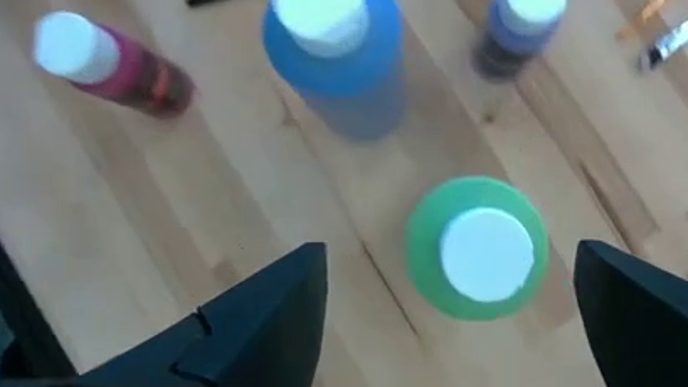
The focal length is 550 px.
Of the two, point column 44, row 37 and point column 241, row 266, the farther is point column 241, row 266.
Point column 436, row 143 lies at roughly 32 centimetres from the camera.
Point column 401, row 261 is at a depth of 32 centimetres.
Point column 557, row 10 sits 22 centimetres from the camera.
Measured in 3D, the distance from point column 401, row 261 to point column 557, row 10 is 16 centimetres.
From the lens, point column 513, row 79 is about 31 centimetres away.
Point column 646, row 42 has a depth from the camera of 30 centimetres.
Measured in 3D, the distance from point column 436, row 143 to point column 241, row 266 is 14 centimetres.
